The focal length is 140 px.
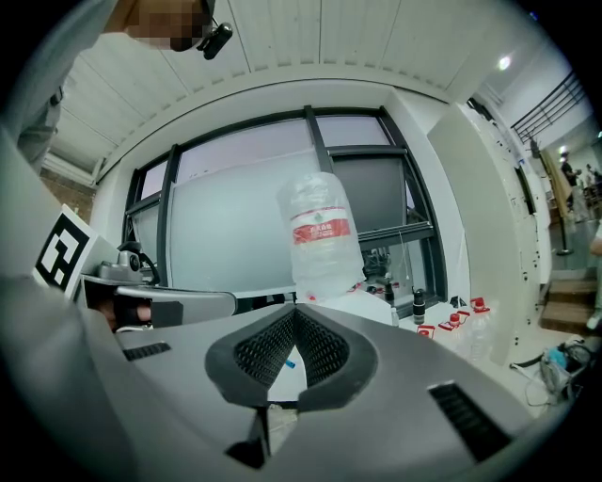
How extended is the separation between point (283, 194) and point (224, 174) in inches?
43.03

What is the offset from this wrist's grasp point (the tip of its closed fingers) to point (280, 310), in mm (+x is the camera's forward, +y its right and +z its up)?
(-11, -6, 0)

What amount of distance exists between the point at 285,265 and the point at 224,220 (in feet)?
2.17

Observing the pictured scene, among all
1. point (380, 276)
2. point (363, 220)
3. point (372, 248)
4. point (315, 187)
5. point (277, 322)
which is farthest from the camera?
point (380, 276)

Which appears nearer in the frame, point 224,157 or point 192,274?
point 192,274

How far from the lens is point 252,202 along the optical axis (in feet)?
3.83

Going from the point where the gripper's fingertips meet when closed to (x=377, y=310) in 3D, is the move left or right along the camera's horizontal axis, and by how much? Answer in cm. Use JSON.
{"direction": "right", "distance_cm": 24.0}

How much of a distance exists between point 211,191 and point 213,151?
0.54 meters

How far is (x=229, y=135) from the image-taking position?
4.369 feet

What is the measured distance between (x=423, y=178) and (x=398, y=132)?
591mm

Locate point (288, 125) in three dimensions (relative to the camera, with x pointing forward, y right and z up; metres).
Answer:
(1.301, -0.116, 1.192)

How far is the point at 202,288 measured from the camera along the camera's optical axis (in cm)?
108.4

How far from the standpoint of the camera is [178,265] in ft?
3.69

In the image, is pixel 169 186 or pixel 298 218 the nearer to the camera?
pixel 298 218

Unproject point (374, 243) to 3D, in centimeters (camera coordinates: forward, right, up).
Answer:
(102.2, 58.5, -5.3)

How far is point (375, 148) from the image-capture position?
1.11 metres

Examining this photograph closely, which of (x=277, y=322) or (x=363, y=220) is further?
(x=363, y=220)

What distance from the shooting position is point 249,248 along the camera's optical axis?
1114mm

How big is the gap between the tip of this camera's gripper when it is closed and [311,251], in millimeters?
334

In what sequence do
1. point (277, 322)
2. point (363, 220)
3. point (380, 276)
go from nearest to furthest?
point (277, 322) < point (363, 220) < point (380, 276)

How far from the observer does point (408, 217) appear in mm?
1206

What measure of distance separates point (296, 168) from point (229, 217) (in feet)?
2.41

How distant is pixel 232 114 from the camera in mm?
1160

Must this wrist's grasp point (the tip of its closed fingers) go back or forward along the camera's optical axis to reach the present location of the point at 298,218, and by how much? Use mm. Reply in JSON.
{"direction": "forward", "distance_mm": 361}

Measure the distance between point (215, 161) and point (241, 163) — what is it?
328mm

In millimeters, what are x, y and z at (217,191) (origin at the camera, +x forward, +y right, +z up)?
(1206, -769, 425)

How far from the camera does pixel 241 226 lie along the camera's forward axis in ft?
3.74
